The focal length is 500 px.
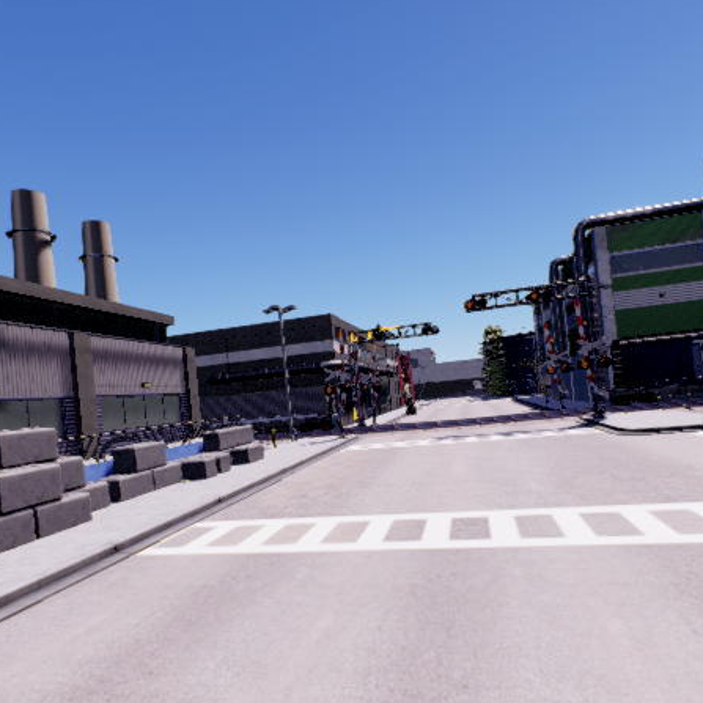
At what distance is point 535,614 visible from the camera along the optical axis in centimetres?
650

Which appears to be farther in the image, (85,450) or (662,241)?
(662,241)

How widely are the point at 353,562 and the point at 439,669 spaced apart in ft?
13.2

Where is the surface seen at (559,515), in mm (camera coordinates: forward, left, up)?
(11247, -4708, -3767)

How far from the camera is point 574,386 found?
5681cm

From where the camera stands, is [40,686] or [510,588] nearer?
[40,686]

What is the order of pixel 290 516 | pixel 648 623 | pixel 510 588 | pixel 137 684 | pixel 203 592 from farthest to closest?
1. pixel 290 516
2. pixel 203 592
3. pixel 510 588
4. pixel 648 623
5. pixel 137 684

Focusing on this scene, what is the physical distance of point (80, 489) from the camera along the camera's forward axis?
605 inches

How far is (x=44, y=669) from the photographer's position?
20.1 ft

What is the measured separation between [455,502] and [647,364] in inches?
1197

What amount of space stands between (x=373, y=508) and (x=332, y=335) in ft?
115

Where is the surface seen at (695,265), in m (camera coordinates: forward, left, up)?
(41.69, -27.64, 6.70)

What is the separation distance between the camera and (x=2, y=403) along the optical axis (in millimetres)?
16310

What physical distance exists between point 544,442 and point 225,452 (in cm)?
1575

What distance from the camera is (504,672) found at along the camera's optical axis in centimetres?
520

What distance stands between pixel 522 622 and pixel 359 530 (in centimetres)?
558

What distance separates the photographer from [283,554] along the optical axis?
10.2 m

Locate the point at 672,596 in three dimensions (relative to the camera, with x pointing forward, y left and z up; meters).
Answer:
(6.66, -4.36, -3.36)

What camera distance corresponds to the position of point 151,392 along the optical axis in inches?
946

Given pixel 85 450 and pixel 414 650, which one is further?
pixel 85 450

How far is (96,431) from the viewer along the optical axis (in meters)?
19.8

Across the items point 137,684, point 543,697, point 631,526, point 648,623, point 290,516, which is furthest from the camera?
point 290,516

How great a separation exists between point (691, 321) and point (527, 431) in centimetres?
2130
